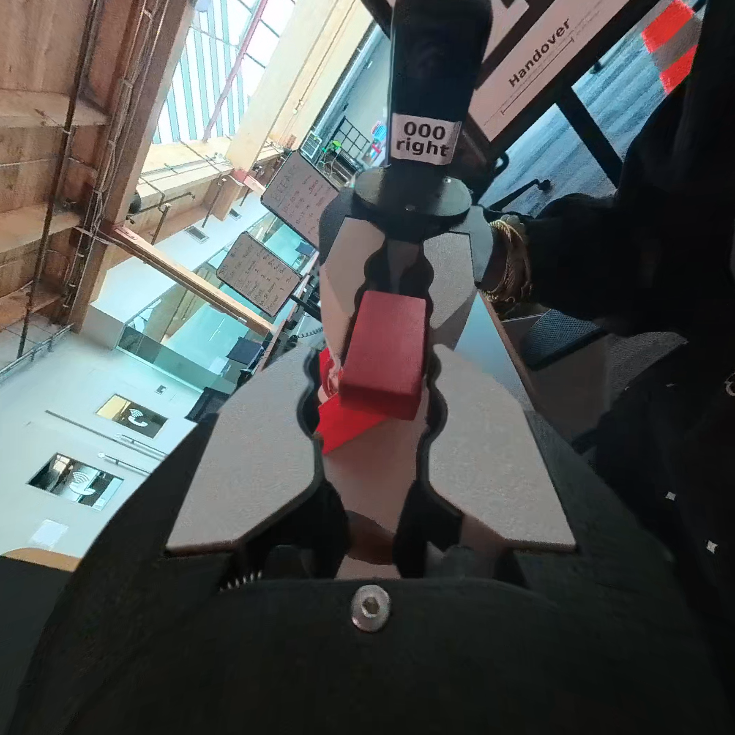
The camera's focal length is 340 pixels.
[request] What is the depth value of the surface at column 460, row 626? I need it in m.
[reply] Roughly 0.046 m
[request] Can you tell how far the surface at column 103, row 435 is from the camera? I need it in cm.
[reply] Roughly 460.0 cm
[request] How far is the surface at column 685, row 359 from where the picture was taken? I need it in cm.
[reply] Roughly 27.0 cm
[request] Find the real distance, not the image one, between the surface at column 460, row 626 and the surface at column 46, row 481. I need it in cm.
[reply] Roughly 549.5 cm
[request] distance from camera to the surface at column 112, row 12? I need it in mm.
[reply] Roughly 3137 mm
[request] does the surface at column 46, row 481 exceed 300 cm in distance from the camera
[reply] Yep
